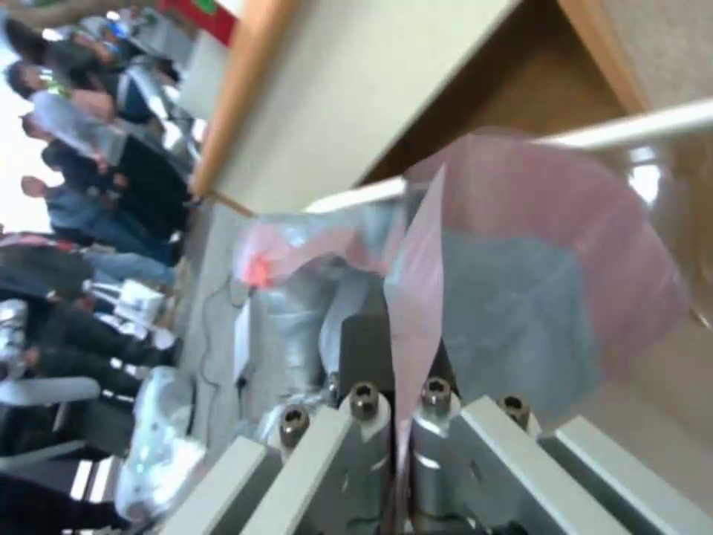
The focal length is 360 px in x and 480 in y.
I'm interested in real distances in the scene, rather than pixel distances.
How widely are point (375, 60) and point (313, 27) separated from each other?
0.209ft

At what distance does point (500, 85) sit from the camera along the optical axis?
59.4cm

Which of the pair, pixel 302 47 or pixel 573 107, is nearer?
pixel 302 47

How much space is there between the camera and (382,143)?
0.421m

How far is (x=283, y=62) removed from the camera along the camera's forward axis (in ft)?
1.139

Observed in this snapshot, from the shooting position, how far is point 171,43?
5.218ft

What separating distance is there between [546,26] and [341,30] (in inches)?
15.38

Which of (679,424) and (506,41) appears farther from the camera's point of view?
(506,41)

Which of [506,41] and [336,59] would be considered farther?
[506,41]

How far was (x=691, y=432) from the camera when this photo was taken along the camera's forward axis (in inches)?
14.03

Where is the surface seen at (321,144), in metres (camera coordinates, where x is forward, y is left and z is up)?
(0.418, 0.042, 0.108)

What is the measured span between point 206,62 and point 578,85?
886mm

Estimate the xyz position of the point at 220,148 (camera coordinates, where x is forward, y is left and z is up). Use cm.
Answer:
(40.4, 15.3, 10.1)

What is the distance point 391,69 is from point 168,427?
5.249 ft

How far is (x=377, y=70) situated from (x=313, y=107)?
73mm

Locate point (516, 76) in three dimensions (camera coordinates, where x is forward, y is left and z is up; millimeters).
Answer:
(569, -250, 229)

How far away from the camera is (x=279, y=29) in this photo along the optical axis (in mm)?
312

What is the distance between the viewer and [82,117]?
7.910ft

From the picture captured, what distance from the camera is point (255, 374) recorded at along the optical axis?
130.6cm

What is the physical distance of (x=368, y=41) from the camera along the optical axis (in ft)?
1.106

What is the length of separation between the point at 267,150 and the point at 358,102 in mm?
116
